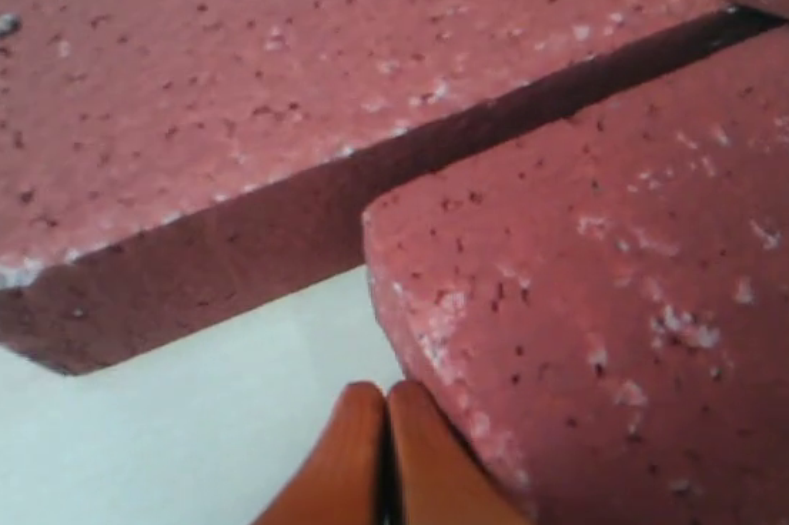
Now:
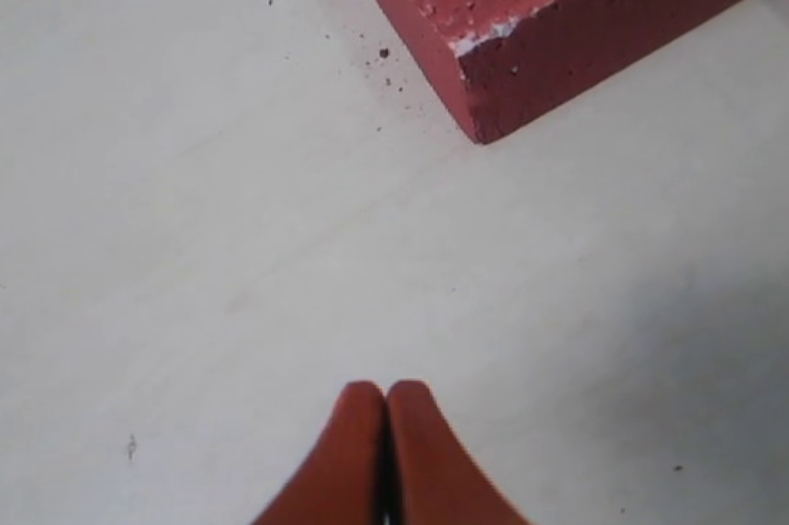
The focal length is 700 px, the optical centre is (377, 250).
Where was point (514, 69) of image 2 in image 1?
[76, 313]
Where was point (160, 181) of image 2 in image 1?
out of view
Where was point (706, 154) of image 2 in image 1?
hidden
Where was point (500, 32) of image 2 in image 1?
[11, 279]
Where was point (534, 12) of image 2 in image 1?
[71, 257]
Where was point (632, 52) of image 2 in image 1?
[304, 279]
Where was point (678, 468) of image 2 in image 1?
out of view
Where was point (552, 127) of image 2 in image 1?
[183, 365]
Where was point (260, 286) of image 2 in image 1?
out of view
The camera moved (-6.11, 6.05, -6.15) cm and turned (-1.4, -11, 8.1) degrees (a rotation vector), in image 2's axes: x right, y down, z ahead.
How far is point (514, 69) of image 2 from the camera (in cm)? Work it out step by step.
In image 1: (76, 313)
Lens distortion: small
With the camera's turn undone = (76, 313) rotated by (1.4, 11, -8.1) degrees = (235, 323)
Shift in x = 235 − 514 = -279 px
Pixels from centre = 235 − 377 = -142 px
Depth = (focal length × move right − pixels from centre × move ahead) / shift = (700 × (-6.11) − (-142) × (-6.15)) / (-279) = (-4277 − 873.3) / (-279) = -5150.3 / (-279) = 18.5 cm
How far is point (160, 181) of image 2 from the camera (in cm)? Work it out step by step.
In image 1: out of view, so can't triangulate
Estimated depth ≈ 24.0 cm
